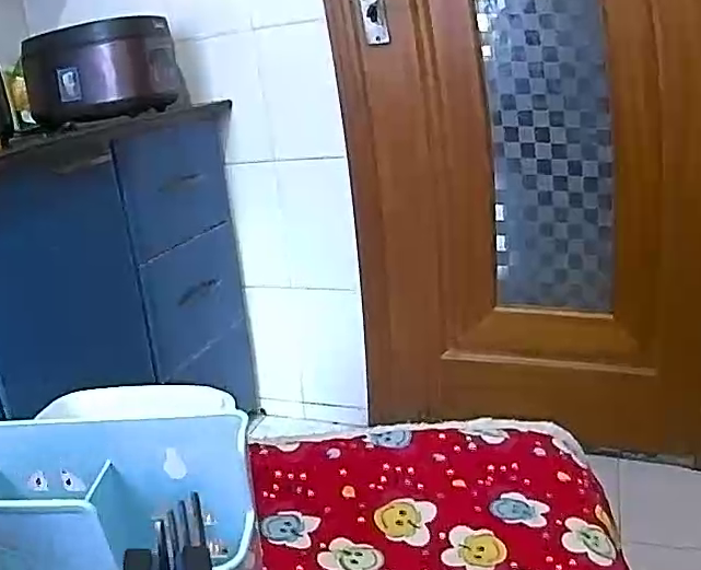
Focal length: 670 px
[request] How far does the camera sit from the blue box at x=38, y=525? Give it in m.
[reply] 0.213 m
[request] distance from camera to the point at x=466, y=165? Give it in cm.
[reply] 133.5 cm
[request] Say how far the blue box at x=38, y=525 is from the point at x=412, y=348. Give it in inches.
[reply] 51.4 in
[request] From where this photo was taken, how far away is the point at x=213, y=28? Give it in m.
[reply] 1.408 m
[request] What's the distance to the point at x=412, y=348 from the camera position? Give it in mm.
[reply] 1492 mm
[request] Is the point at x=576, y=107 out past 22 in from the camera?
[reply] yes
